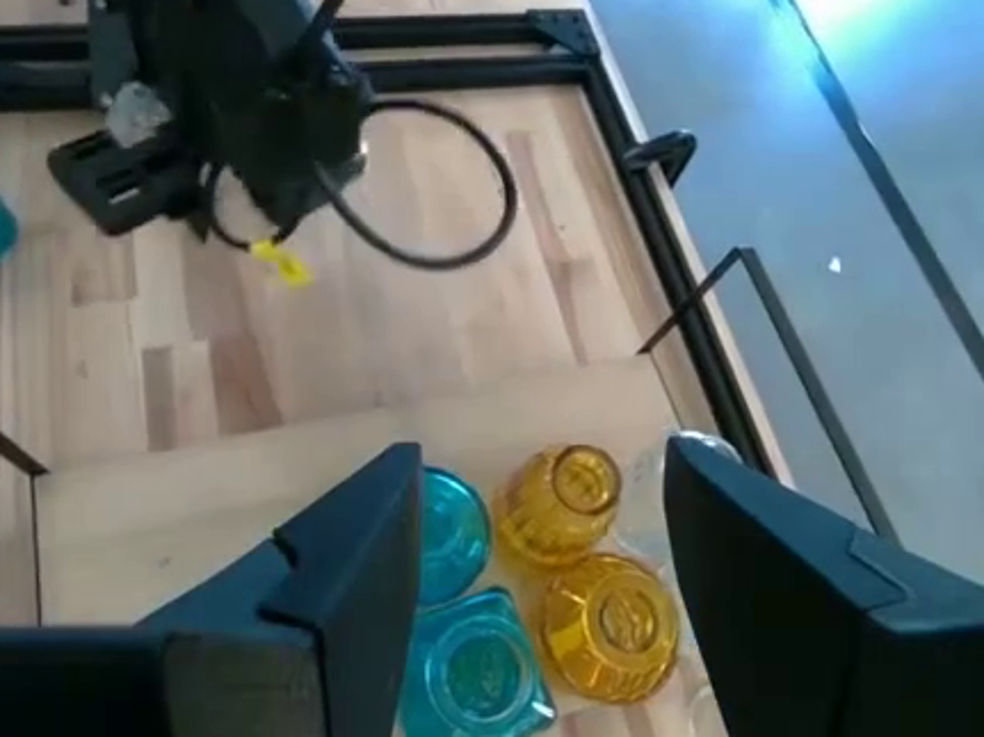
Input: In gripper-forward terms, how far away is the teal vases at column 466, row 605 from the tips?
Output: 181 mm
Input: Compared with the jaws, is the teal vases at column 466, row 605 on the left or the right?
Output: left
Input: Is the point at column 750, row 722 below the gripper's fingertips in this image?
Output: yes
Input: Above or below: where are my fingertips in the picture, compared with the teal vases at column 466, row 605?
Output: above
